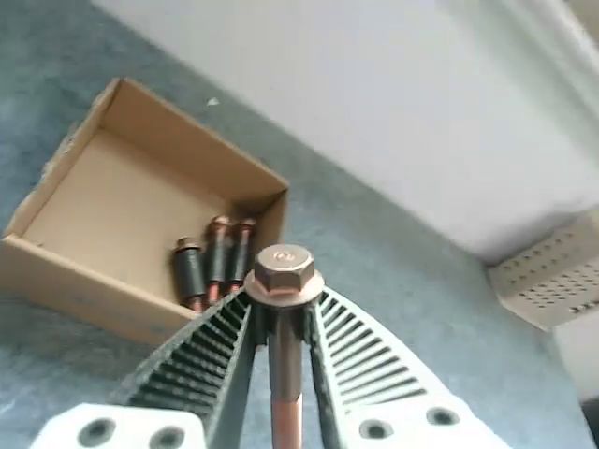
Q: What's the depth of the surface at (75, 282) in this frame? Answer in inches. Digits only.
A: 8.5
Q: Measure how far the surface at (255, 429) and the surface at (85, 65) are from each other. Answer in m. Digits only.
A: 0.318
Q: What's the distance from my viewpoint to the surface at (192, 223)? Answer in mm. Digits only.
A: 338
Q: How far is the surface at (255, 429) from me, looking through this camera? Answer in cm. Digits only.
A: 28.3
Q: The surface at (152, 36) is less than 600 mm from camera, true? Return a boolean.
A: True
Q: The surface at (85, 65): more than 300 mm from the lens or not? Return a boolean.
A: True
